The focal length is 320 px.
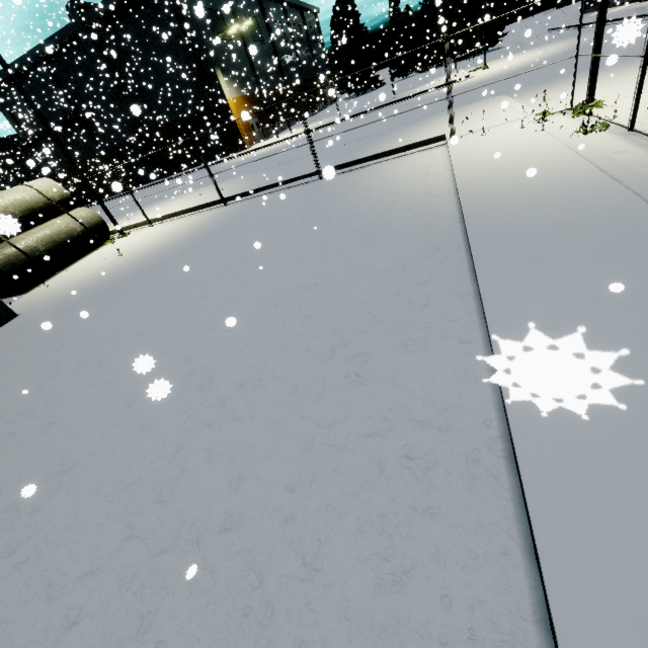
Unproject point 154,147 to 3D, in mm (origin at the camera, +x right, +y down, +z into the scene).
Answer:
(-19563, -20381, 37375)

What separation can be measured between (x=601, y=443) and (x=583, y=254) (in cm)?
296

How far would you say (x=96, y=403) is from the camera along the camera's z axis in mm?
5445

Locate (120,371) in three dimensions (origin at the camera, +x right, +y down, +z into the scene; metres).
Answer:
(-3.80, 0.88, 6.07)

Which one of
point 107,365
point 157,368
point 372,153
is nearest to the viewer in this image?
point 157,368

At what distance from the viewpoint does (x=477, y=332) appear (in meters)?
4.05

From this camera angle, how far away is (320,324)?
526 centimetres

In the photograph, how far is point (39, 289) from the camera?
540 inches

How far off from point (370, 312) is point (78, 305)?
32.4 ft

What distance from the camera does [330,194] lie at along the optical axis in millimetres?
11328

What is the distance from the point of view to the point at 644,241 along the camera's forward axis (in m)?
4.21

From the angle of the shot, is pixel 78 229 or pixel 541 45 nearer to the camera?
pixel 78 229

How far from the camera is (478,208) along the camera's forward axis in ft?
21.4

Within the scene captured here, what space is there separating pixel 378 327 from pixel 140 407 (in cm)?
383

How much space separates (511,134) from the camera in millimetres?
9867

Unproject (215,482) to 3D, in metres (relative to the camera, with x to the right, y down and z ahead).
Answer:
(-1.18, 1.71, 3.50)

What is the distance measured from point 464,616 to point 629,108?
12750 mm

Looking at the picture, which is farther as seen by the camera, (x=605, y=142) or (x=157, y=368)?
(x=605, y=142)

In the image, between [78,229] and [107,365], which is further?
[78,229]

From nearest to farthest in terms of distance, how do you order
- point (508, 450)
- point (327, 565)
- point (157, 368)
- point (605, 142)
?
point (327, 565)
point (508, 450)
point (157, 368)
point (605, 142)

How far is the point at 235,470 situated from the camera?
140 inches

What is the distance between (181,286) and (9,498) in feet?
18.1

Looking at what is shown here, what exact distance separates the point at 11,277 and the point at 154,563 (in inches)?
626
